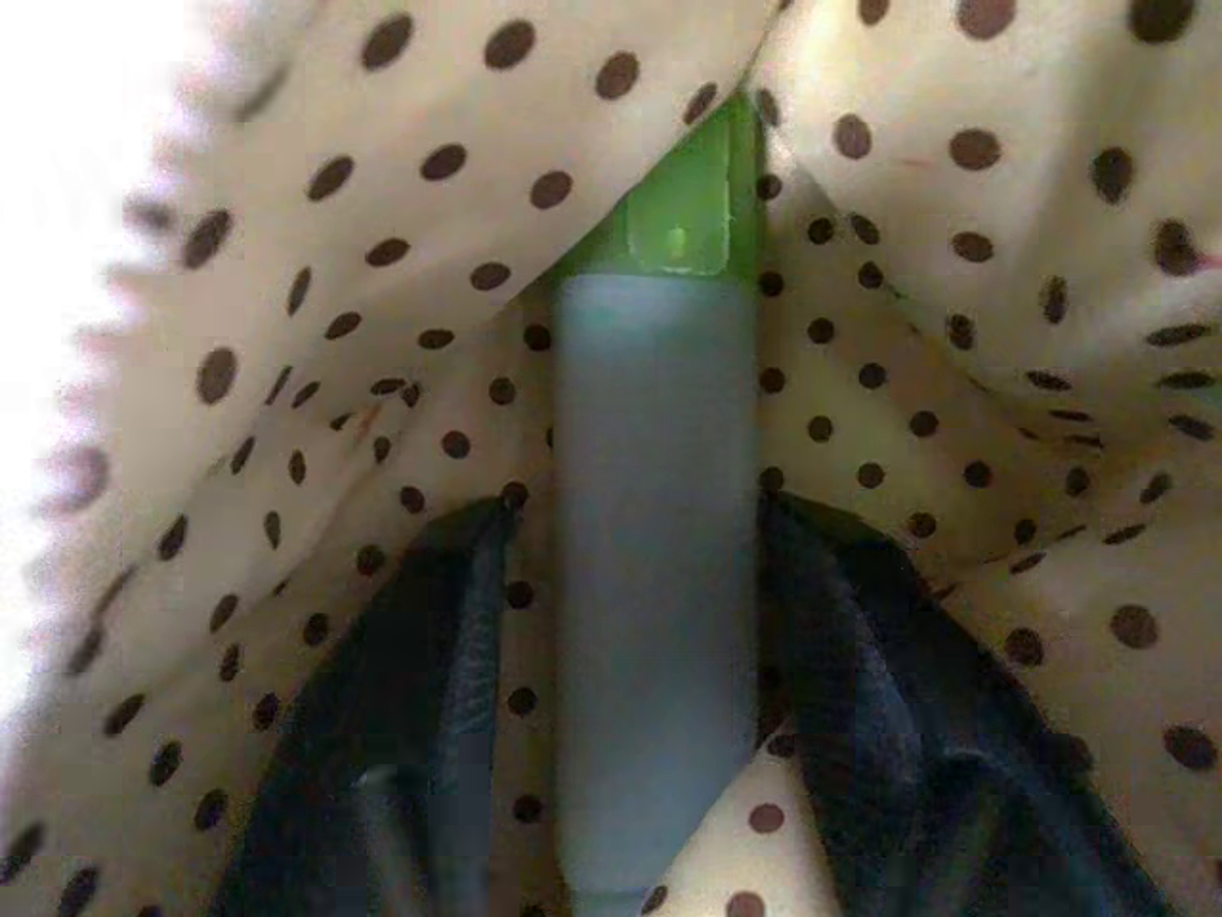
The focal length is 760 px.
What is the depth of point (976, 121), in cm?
6.6
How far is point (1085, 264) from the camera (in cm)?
6.6
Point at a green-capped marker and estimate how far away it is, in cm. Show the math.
Pixel: (661, 497)
Endpoints: (558, 507), (755, 508)
Span in pixels = √((755 − 558)² + (508 − 507)²) = 197 px
True span ≈ 2.4 cm
Distance from the camera = focal length × true span ÷ span in pixels = 760 × 2.4 ÷ 197 = 9.3 cm
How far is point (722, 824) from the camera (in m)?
0.088
